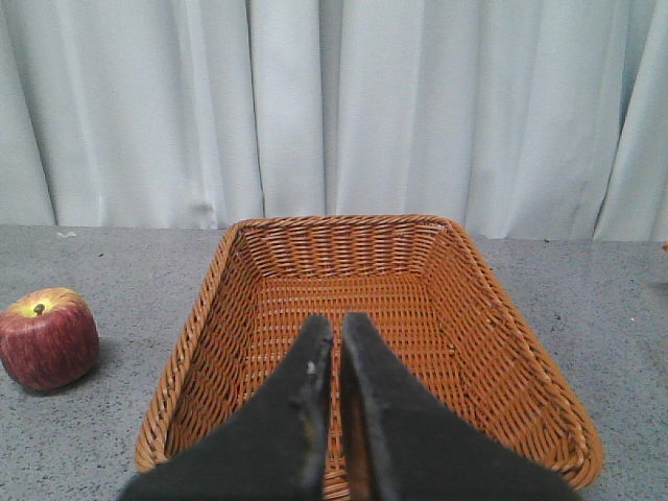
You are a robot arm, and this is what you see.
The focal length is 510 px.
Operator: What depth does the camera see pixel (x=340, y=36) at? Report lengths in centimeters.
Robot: 58.6 centimeters.
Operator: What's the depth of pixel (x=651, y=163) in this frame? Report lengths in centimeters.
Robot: Around 62.0 centimeters.
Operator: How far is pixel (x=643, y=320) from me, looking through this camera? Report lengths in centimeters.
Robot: Approximately 49.6 centimeters.
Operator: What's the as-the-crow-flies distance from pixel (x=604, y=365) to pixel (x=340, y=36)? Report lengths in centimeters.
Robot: They're about 42.6 centimeters apart.
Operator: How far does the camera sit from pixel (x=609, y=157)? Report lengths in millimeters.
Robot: Roughly 613 millimeters.
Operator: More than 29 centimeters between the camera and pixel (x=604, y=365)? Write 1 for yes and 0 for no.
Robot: 1
